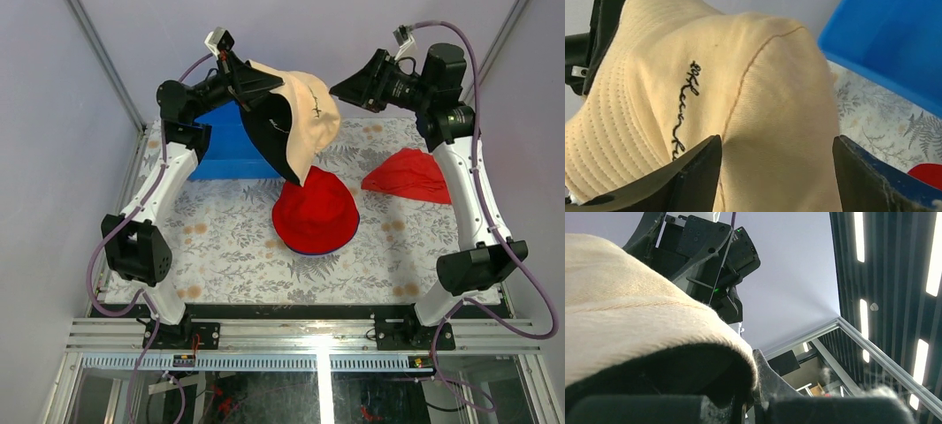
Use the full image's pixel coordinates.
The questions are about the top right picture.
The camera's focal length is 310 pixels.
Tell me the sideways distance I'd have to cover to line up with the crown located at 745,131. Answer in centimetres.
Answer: left 1.5 cm
